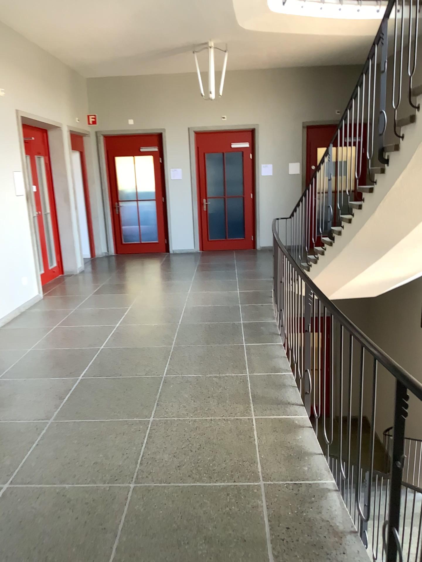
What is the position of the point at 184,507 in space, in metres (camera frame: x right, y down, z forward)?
(-0.13, 1.15, 2.31)

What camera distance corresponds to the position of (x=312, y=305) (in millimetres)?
2969

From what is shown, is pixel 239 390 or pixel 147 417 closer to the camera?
pixel 147 417

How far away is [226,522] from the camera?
2.20 metres

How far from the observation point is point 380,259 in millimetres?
4812

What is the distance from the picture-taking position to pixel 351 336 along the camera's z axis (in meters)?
2.17

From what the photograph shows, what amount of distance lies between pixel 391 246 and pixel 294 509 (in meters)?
2.94

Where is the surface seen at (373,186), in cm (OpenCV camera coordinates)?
(135, -73, 384)

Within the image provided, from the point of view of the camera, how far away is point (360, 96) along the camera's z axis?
13.5ft

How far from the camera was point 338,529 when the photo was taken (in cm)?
212

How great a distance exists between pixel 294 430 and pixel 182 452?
73 centimetres

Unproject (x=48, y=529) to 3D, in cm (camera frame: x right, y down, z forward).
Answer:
(-76, 119, 219)

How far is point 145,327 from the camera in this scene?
4980 millimetres

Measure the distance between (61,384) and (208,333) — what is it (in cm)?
158

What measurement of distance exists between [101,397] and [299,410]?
144cm

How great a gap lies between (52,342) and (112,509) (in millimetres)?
2585

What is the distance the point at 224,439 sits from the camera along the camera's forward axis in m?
2.90

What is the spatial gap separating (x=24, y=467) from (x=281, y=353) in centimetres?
232

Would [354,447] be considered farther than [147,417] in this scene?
No

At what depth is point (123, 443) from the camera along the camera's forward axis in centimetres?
287
